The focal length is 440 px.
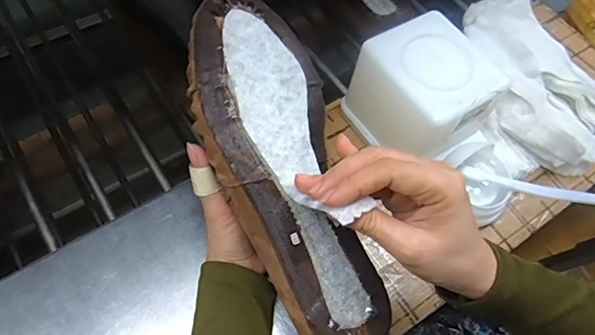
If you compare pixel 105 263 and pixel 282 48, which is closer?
pixel 282 48

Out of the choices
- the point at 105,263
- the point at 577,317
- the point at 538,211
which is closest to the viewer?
the point at 577,317

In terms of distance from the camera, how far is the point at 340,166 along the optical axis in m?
0.276

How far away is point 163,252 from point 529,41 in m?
0.445

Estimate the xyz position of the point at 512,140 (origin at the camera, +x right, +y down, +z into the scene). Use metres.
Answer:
(0.228, -0.029, 0.471)

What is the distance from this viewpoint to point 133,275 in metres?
0.389

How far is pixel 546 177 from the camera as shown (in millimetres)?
476

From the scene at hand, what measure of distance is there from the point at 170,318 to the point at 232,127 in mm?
191

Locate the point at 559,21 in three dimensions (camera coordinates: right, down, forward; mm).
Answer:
(347, -194, 595)

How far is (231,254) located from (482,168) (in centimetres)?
26.6

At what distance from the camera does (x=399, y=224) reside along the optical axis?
26.7 cm

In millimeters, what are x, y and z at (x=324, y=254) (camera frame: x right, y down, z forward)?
(19, 60, 301)

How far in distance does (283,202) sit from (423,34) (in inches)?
8.90

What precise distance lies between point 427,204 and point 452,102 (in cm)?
14.8

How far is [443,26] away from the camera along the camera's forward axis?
0.424m

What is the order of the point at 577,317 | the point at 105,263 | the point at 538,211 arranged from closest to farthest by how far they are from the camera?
the point at 577,317 < the point at 105,263 < the point at 538,211

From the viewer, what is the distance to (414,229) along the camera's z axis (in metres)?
0.267

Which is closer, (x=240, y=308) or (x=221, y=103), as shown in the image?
(x=221, y=103)

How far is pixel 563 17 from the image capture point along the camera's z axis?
2.002ft

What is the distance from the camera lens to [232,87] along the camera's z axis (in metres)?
0.304

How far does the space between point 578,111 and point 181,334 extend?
1.544 ft

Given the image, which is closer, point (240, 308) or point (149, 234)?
point (240, 308)

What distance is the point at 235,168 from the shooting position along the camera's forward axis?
29.0 cm
